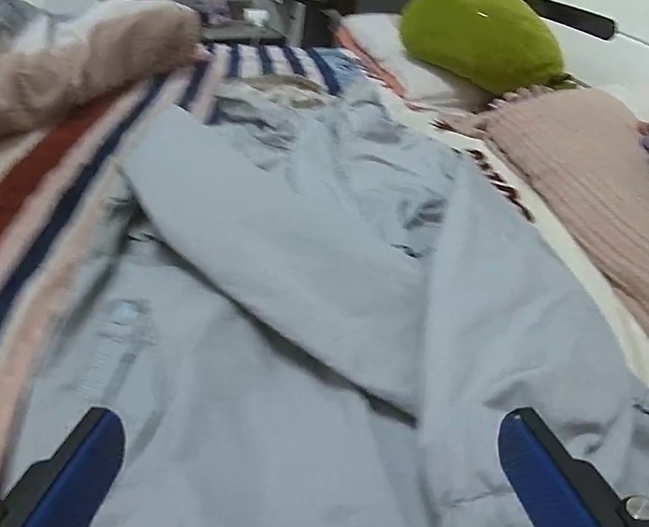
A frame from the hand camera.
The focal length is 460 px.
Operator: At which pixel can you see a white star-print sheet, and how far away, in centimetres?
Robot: No white star-print sheet in view, so I can't say.
Operator: From where this photo was taken, how far away is the large light blue-grey jacket at pixel 285,314? Answer in centimetres. Roughly is fine.
Robot: Somewhere near 28 cm.
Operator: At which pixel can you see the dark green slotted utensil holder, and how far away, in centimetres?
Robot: I can't tell, because I don't see any dark green slotted utensil holder.
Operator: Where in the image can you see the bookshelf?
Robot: I can't spot any bookshelf.
